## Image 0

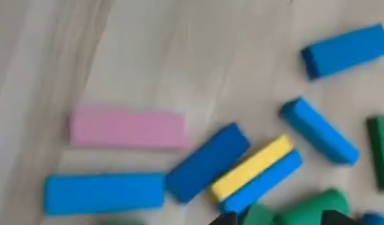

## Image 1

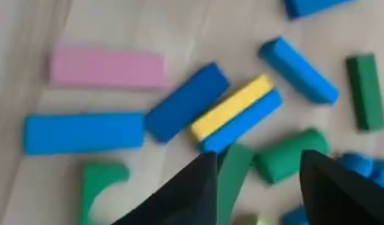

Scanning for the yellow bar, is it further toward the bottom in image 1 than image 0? no
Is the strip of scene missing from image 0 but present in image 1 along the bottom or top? bottom
